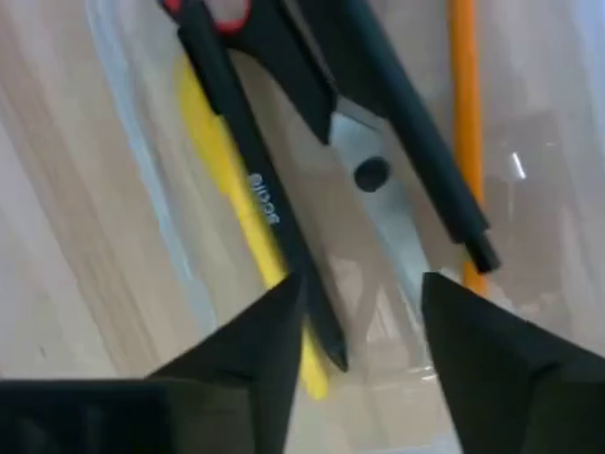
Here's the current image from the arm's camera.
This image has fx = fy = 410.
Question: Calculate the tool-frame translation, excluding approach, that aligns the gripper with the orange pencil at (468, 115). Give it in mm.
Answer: 31 mm right; 44 mm up

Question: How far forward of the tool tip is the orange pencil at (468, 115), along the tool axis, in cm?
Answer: 3.7 cm

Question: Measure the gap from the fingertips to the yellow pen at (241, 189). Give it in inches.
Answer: 2.5 in

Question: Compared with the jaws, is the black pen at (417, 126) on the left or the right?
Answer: right

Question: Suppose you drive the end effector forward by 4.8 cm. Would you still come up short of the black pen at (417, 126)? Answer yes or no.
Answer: no

